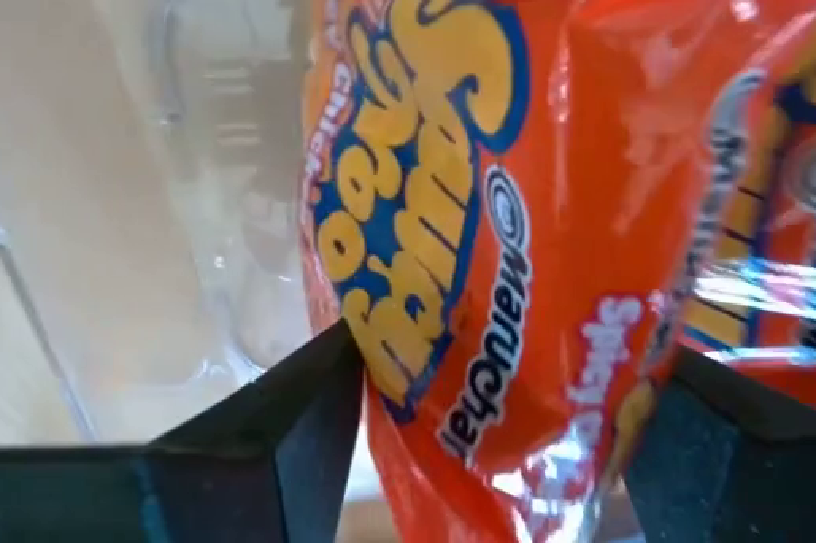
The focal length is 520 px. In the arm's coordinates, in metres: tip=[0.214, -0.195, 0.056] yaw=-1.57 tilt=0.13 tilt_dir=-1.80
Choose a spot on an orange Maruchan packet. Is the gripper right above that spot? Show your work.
Orange Maruchan packet: pixel (497, 243)
Spot straight below the gripper: (465, 344)
Error right in the picture ≈ -0.004 m
Error up in the picture ≈ 0.034 m
Picture right, in the arm's axes = (cos(yaw), sin(yaw)) = (cos(-1.57), sin(-1.57)) = (0.001, -1.000)
Picture up, in the arm's axes = (-sin(yaw), cos(yaw)) = (1.000, 0.001)
Move = error right · picture right + error up · picture up = -0.004 · (0.001, -1.000) + 0.034 · (1.000, 0.001) = (0.034, 0.004) m
Goal = tip + move = (0.214, -0.195) + (0.034, 0.004) = (0.248, -0.191) m
Distance to move = √(0.034² + 0.004²) = 0.034 m
Lined up (within 0.02 m)? 0.034 ≥ 0.02, so no
